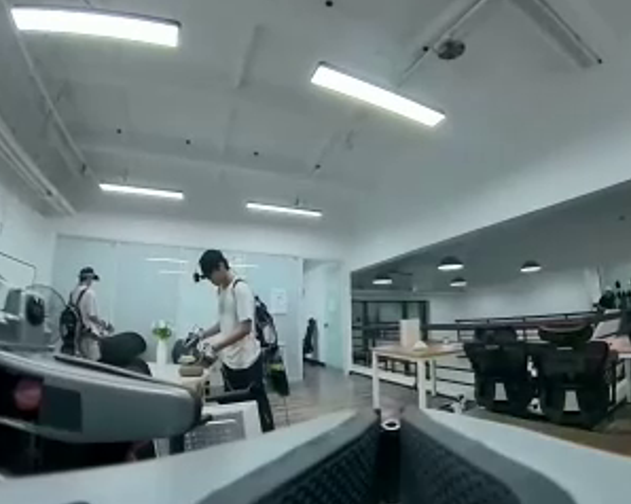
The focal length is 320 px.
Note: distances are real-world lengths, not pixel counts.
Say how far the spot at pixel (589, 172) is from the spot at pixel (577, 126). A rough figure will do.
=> 0.5 metres
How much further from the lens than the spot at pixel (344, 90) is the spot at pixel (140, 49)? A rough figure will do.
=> 0.7 metres
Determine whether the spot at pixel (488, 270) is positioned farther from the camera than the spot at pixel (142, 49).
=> yes
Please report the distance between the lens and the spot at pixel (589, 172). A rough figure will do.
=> 2.2 metres
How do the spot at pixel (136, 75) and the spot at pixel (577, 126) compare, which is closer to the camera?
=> the spot at pixel (577, 126)
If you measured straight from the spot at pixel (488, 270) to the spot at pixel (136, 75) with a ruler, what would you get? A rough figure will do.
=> 6.1 metres
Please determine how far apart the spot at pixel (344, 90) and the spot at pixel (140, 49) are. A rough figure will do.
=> 2.4 metres
